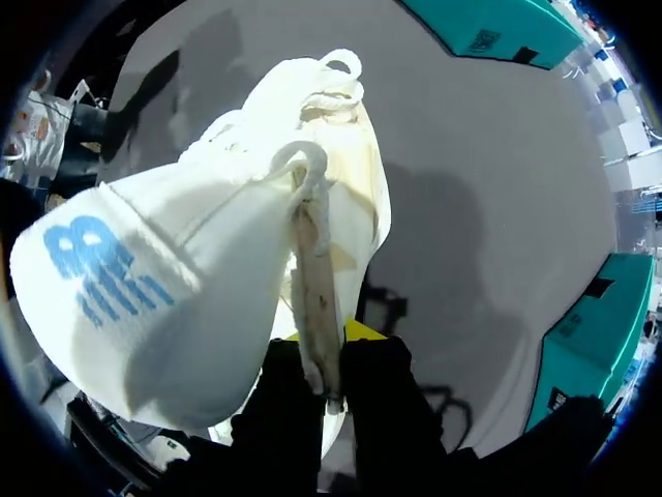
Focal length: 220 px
(1) Can you tell how far point (484, 288) is from the camera?
Solution: It's about 18.1 centimetres away.
(2) Camera distance of the tabletop seen at (486, 207)?
Solution: 18.1 centimetres, roughly.
(3) Point (414, 359) — depth?
Solution: Point (414, 359) sits about 18.6 centimetres away.
(4) What's the z-distance of point (391, 75) from the camera?
Solution: The camera is 18.6 centimetres from point (391, 75).
(5) How far into the scene is point (370, 285), counting from the camera?
Solution: Around 18.9 centimetres.
